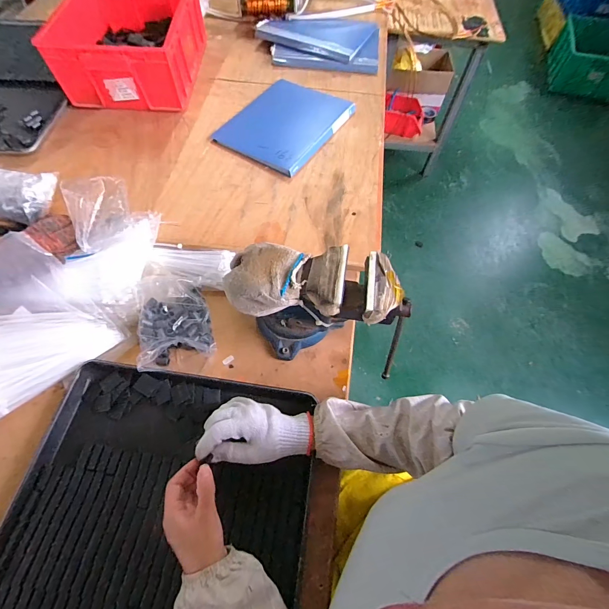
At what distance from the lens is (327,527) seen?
0.443 m

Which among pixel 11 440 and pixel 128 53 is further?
pixel 128 53

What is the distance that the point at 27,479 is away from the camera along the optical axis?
448 millimetres

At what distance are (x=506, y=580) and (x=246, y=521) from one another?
13.16 inches

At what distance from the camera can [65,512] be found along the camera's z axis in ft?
1.431

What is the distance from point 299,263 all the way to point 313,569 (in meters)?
0.414

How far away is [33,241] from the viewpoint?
558 millimetres

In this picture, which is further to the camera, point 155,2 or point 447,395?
point 447,395

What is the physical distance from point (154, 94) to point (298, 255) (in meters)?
0.657

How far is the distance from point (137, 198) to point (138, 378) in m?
0.403

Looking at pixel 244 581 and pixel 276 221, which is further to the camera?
pixel 276 221

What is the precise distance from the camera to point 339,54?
3.179ft

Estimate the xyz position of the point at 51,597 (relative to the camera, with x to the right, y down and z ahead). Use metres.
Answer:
(-0.309, 0.357, 0.394)

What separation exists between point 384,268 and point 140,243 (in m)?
0.461

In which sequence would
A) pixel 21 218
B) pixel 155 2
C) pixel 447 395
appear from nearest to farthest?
1. pixel 21 218
2. pixel 155 2
3. pixel 447 395

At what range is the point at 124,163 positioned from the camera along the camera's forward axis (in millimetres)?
757

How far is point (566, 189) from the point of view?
5.340 feet

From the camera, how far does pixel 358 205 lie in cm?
71.6

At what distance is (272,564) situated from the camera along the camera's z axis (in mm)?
415

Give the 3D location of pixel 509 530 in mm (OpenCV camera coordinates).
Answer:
(135, 148, 212)

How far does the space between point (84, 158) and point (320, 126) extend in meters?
0.565

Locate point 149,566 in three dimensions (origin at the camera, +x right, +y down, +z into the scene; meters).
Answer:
(-0.199, 0.336, 0.413)

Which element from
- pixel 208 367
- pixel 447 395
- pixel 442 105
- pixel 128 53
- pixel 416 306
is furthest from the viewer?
pixel 442 105
